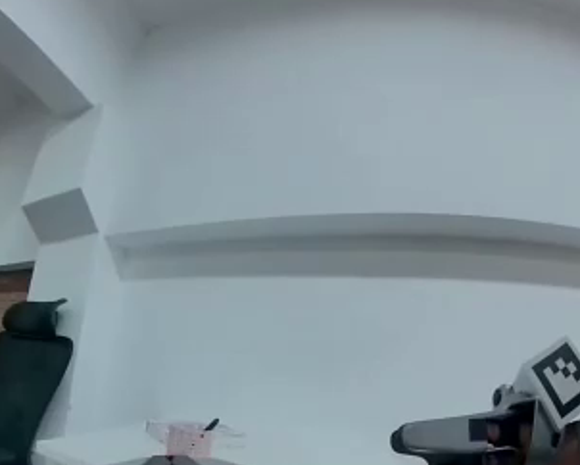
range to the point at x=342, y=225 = 107.6 cm
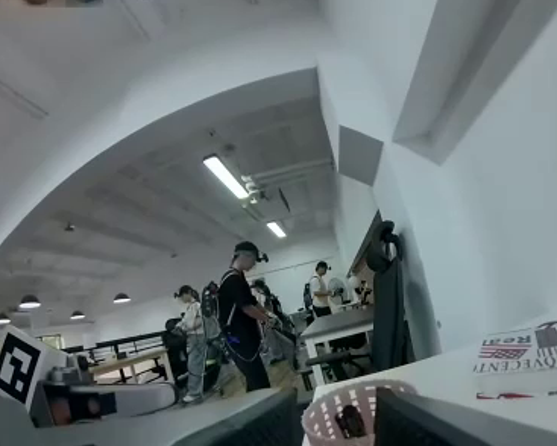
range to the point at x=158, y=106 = 144.9 cm
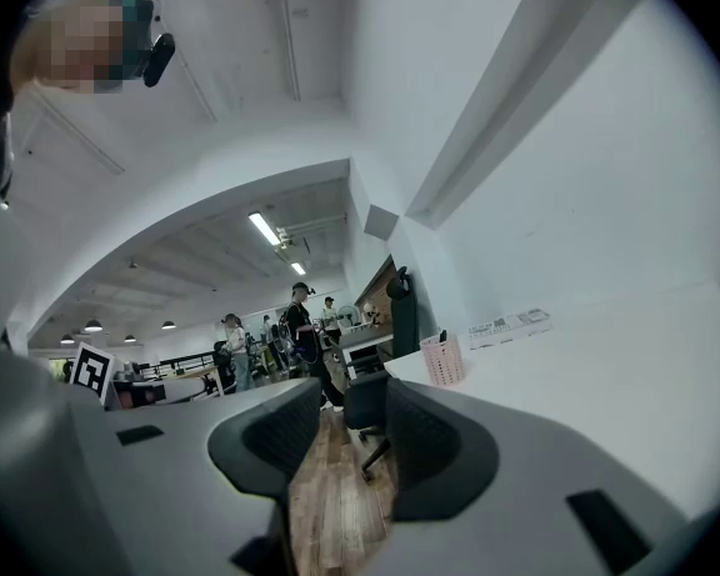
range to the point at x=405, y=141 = 84.8 cm
